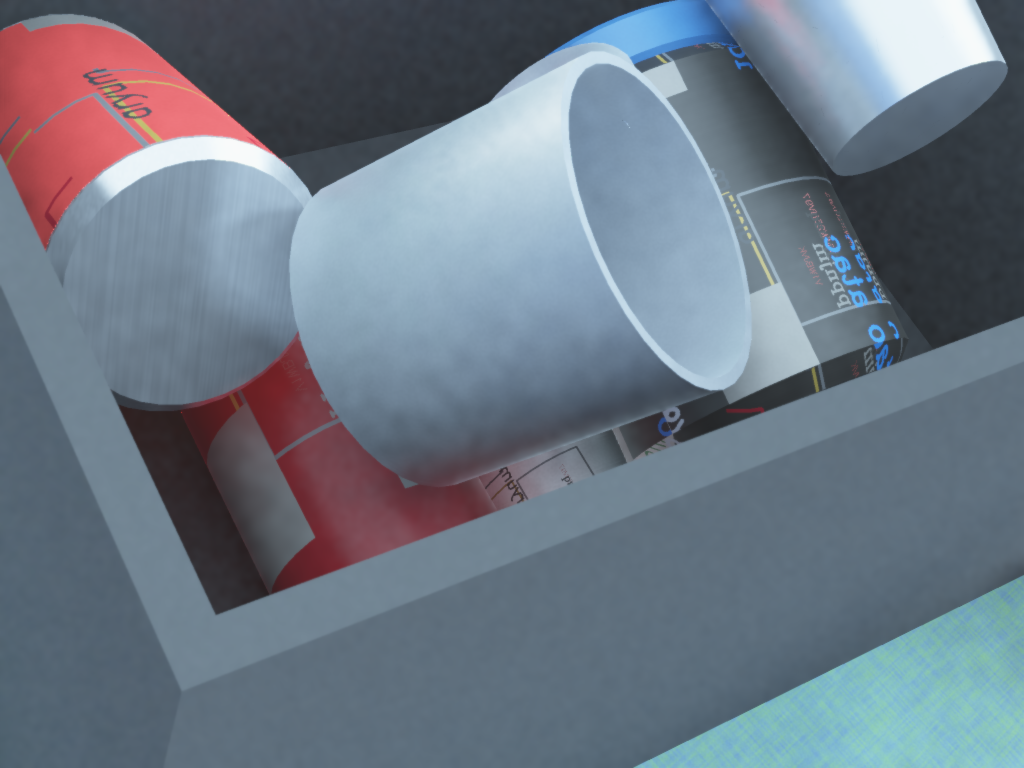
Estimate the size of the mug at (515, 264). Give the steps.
Real size ≈ 11.5 cm
Endpoints: (301, 340), (720, 192)
Size in the image = √((720 − 301)² + (340 − 192)²) = 444 px
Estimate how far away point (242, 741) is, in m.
0.227
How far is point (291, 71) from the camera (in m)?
0.505
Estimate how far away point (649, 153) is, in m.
0.381
